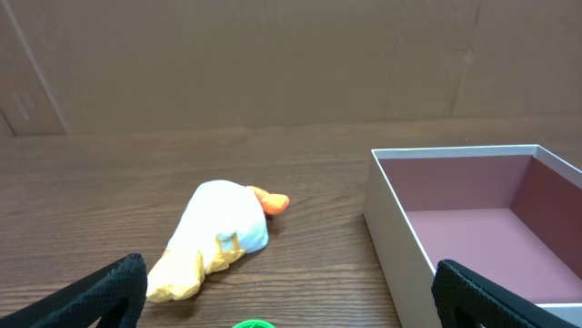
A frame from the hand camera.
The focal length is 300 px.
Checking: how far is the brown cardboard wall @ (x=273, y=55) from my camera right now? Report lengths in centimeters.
about 54.3 centimeters
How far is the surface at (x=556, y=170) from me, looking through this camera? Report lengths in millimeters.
about 309 millimeters
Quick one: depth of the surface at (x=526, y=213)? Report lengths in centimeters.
about 34.6 centimeters
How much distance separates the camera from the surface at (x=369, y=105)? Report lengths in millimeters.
about 607 millimeters
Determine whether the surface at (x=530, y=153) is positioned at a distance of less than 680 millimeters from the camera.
yes
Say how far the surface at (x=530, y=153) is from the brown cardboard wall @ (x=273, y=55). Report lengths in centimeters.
about 41.7 centimeters
